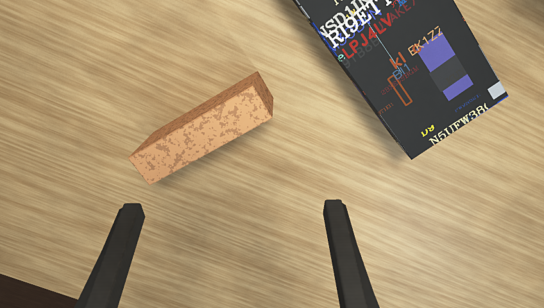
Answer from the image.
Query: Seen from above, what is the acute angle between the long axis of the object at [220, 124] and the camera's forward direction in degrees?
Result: approximately 58°
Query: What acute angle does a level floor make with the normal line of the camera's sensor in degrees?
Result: approximately 67°
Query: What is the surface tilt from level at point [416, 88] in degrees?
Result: approximately 0°
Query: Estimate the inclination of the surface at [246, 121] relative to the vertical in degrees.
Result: approximately 90°
